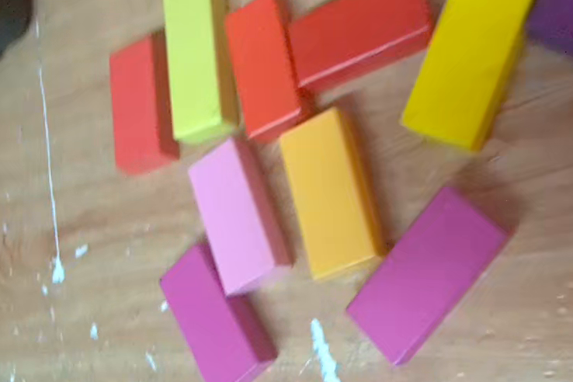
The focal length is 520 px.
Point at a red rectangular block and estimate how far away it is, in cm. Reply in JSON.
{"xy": [255, 25], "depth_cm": 24.5}
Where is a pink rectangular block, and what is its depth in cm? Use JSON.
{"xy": [244, 235], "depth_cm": 23.3}
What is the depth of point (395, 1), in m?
0.214
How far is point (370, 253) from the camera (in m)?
0.205
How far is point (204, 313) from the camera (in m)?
0.240
